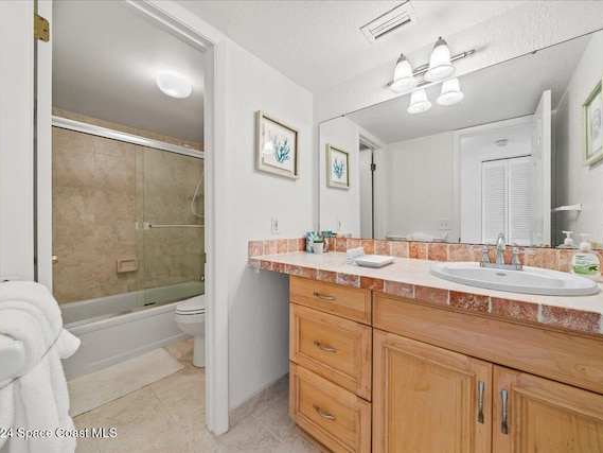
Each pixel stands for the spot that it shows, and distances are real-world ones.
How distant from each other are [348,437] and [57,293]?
2830mm

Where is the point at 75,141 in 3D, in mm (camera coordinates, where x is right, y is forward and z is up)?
(-2121, 2399, 804)

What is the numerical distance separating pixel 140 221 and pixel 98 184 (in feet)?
1.73

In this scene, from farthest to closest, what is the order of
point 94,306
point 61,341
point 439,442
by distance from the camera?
point 94,306 → point 439,442 → point 61,341

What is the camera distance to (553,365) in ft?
1.99

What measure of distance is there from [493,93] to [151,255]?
135 inches

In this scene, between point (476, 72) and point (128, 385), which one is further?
point (128, 385)

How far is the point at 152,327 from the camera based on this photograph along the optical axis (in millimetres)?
2168

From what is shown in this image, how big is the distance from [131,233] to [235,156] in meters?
2.15

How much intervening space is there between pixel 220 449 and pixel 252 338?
1.66ft

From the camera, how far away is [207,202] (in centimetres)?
134

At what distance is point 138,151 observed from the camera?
2764 mm

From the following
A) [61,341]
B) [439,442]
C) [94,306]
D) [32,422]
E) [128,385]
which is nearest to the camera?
[32,422]

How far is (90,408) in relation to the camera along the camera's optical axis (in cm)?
150

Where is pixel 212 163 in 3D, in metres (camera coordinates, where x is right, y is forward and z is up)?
(-0.47, 1.31, 0.33)

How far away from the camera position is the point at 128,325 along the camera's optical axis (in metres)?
2.02

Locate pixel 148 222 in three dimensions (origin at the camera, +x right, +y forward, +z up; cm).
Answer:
(-178, 294, 5)

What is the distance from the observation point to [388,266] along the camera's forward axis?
117cm

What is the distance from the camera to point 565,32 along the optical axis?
100 cm

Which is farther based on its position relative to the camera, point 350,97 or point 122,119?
point 122,119

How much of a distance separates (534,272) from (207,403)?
5.59 feet

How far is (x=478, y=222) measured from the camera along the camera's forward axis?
122 centimetres
